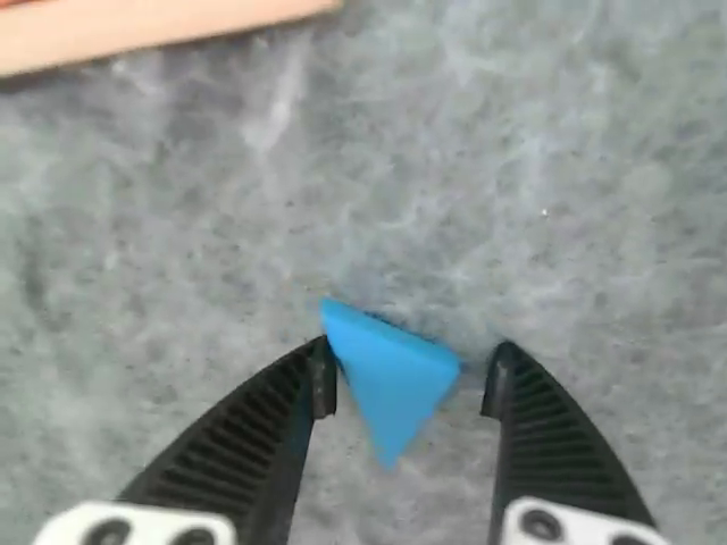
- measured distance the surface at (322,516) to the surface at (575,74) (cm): 14
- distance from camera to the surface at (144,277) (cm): 13
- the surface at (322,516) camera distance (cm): 16
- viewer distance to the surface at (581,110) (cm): 10
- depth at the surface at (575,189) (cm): 11
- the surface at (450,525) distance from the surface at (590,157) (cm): 12
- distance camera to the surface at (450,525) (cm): 16
